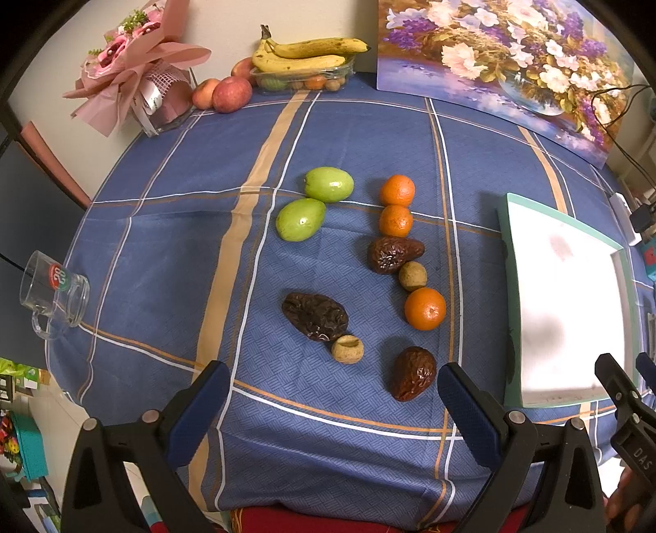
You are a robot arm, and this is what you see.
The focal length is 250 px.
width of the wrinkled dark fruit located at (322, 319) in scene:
0.035 metres
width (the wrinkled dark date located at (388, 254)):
0.030 metres
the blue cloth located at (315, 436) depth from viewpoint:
0.181 metres
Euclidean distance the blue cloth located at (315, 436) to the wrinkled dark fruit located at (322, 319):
0.099 metres
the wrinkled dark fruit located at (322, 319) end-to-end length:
0.057 metres
